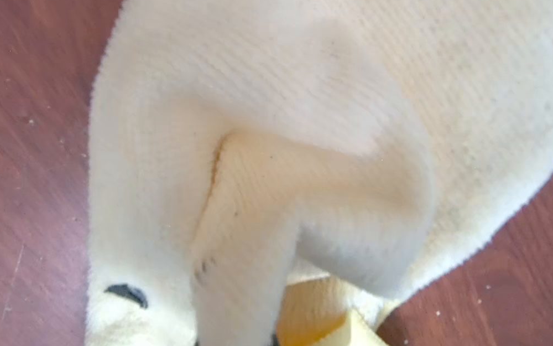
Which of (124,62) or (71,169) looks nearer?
(124,62)

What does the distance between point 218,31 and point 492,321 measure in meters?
0.155

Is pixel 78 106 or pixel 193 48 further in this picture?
pixel 78 106

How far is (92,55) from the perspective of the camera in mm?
96

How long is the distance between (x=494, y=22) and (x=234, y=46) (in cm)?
6.2

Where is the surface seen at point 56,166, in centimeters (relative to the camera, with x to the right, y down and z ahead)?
(-6.7, -0.2, 10.8)

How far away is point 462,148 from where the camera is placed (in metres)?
0.100

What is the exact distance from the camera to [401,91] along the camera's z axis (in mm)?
93

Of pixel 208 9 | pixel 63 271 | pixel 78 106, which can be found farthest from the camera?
pixel 63 271

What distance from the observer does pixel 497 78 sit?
0.308 feet

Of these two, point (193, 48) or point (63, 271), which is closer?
point (193, 48)

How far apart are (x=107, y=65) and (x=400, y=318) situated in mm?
136

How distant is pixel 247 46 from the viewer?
0.083 m

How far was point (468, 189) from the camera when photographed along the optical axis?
0.104 metres

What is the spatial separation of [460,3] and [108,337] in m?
0.127

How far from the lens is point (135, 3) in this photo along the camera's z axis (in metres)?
0.080

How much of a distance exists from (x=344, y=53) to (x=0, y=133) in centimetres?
9.8

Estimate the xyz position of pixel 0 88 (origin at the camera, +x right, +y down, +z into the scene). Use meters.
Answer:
(-0.077, -0.022, 0.095)

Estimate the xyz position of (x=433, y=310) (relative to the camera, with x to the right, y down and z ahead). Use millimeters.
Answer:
(59, 47, 159)

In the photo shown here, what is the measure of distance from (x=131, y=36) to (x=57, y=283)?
0.087 metres

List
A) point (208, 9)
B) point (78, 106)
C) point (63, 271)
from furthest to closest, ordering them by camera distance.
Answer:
point (63, 271) → point (78, 106) → point (208, 9)

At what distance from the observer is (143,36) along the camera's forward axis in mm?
81

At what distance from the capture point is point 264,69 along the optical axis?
84 millimetres
